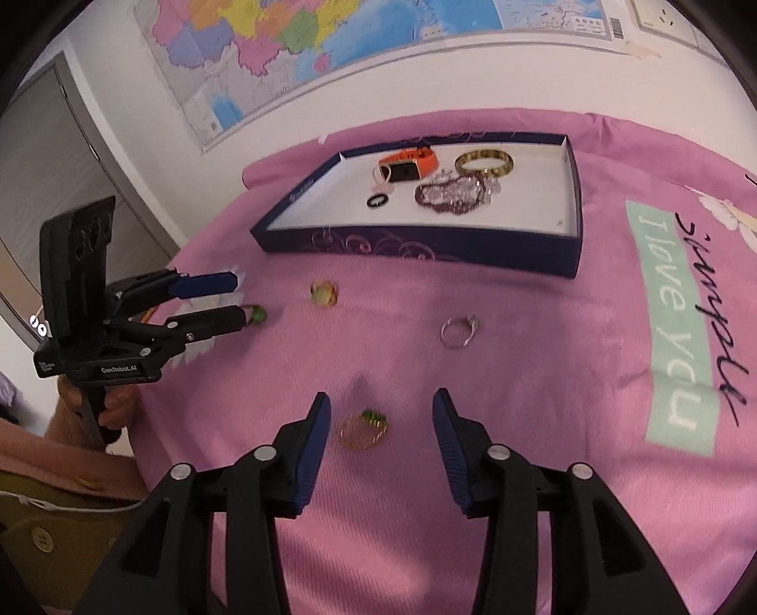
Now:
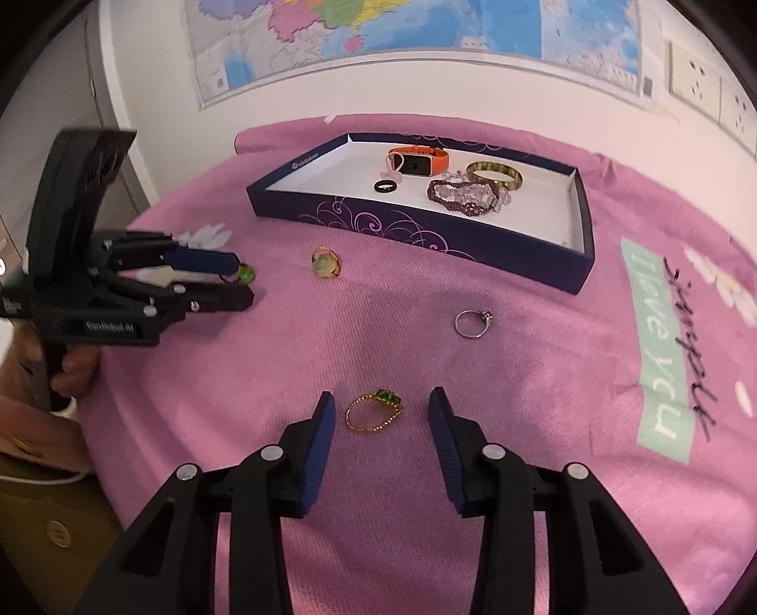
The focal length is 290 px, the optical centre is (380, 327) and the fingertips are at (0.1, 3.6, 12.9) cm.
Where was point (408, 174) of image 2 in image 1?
[399, 182]
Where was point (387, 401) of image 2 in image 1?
[373, 422]
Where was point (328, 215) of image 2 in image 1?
[323, 243]
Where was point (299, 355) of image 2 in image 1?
[304, 382]
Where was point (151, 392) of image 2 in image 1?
[189, 427]
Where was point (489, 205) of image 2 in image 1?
[476, 199]
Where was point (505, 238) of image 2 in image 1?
[488, 236]
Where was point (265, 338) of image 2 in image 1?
[276, 370]
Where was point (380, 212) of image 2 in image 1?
[367, 233]
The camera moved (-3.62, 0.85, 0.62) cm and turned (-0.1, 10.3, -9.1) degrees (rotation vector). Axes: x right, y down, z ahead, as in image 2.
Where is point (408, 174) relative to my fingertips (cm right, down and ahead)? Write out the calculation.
Match in image 1: (399, 182)
Lens distortion: significant, but it mostly cancels in the depth
Without the rotation = (399, 182) rotated by (0.1, -10.3, 9.1) degrees = (370, 182)
Disparity in x = 370 - 408 = -38 px
Pixels from centre = 370 - 380 = -10 px
Depth = (focal length * move right - pixels from centre * move ahead) / disparity = (290 * (-3.62) - (-10) * 0.62) / (-38) = (-1049.8 - (-6.2)) / (-38) = -1043.6 / (-38) = 27.5 cm
Right of the camera ≈ 3.0 cm
Down from the camera ≈ -16.1 cm
Offset = (right, down, depth) - fingertips = (3.0, -16.1, 27.5) - (0.1, 3.6, 12.9) = (2.9, -19.7, 14.6) cm
Is that point where the fingertips would close? no
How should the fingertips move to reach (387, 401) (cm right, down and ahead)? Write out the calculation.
Match in image 1: (373, 422)
Lens distortion: small
Without the rotation = (373, 422) rotated by (0.1, -10.3, 9.1) degrees = (305, 417)
Disparity in x = 305 - 387 = -82 px
Pixels from centre = 305 - 380 = -75 px
Depth = (focal length * move right - pixels from centre * move ahead) / disparity = (290 * (-3.62) - (-75) * 0.62) / (-82) = (-1049.8 - (-46.5)) / (-82) = -1003.3 / (-82) = 12.2 cm
Right of the camera = (x - centre x) * depth / focal length = (387 - 380) * 12.2 / 290 = 0.3 cm
Down from the camera = (y - centre y) * depth / focal length = (401 - 327) * 12.2 / 290 = 3.1 cm
Offset = (right, down, depth) - fingertips = (0.3, 3.1, 12.2) - (0.1, 3.6, 12.9) = (0.2, -0.5, -0.7) cm
Is that point where the fingertips would close? yes
